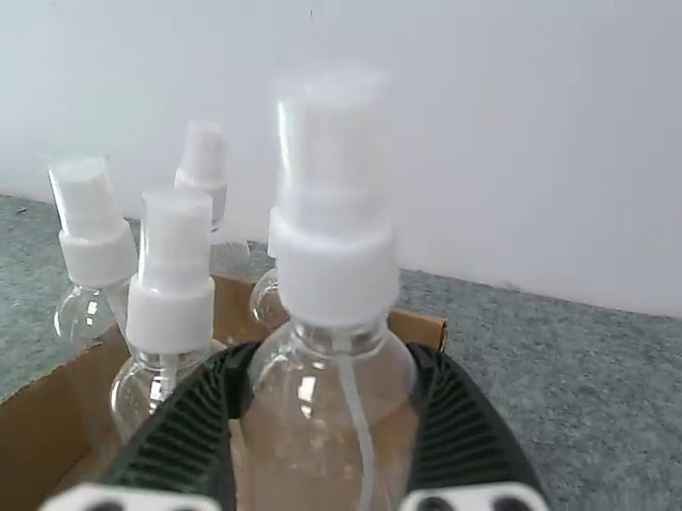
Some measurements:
Where along the depth axis is the surface at (531, 391), counting from the camera? Use inches. Just the number.
=> 12.6
Find which of the surface at (226, 28) and the surface at (611, 59) lies farther from the camera.
=> surface at (226, 28)
Which is closer: the surface at (649, 211), the surface at (412, 250)?
=> surface at (649, 211)
In three-dimensional space, how far apart are the surface at (463, 133) and the surface at (649, 211)? Use inches. Just the number.
=> 6.2
For this image, determine the depth of the surface at (463, 133). Use inches. Just the number.
=> 15.1
Depth to the surface at (558, 289), please. Use inches. Just the number.
=> 17.0
What distance separates the surface at (226, 28) from the surface at (412, 250)? Use inches. Just the number.
=> 9.8
